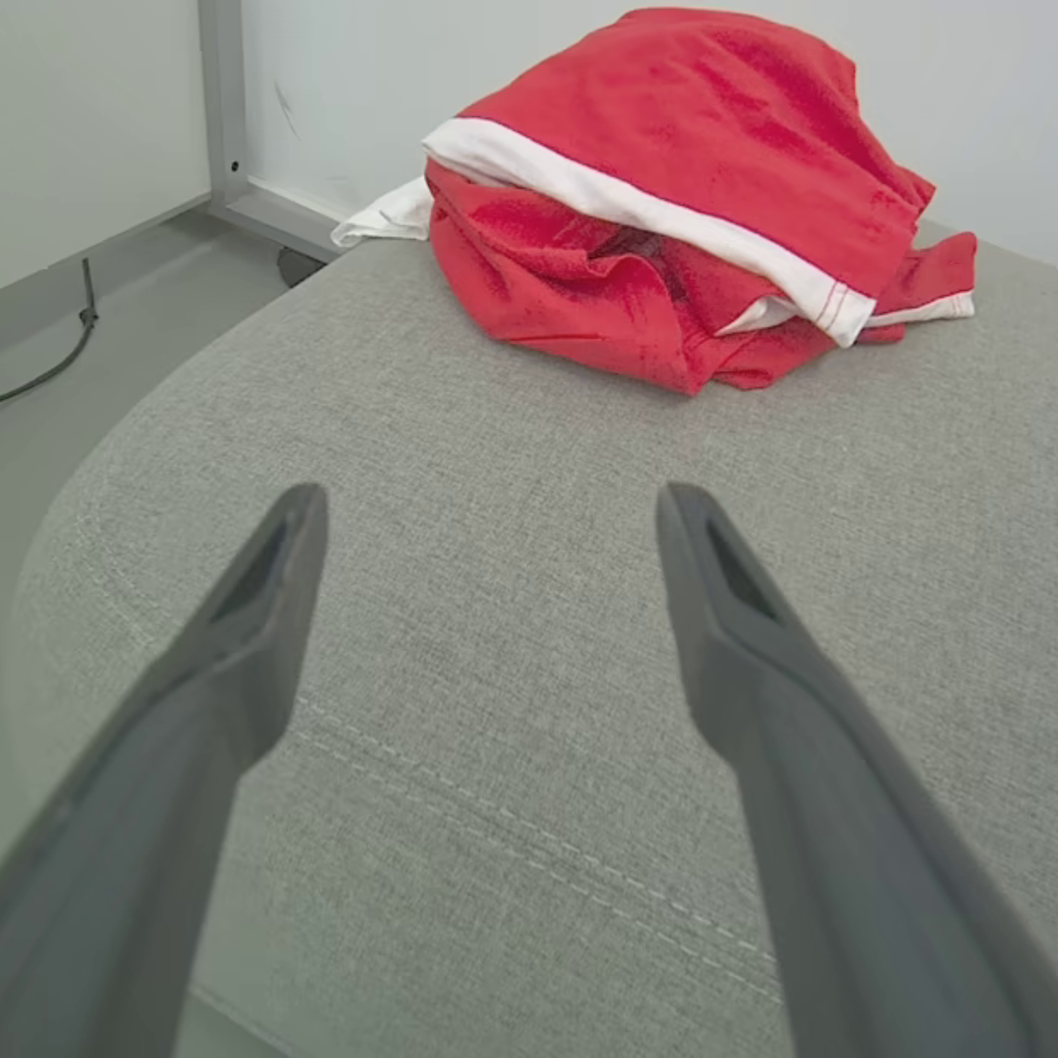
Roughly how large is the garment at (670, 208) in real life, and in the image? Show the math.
True span ≈ 19.9 cm
Opposite edges: (451, 285), (874, 138)
Span in the image = sqrt((874 - 451)^2 + (285 - 138)^2) = 448 px
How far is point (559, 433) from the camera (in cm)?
30.6
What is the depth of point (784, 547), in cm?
27.7
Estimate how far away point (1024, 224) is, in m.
0.635
